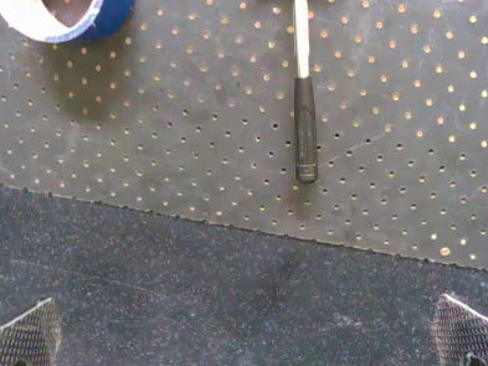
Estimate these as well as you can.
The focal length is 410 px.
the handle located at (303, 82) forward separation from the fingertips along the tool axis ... 23.1 centimetres.
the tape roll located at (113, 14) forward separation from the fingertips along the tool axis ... 24.6 centimetres.
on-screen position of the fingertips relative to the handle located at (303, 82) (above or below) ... Below.
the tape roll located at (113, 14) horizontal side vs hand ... Left.
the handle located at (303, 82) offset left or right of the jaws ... Right by 3.8 centimetres.
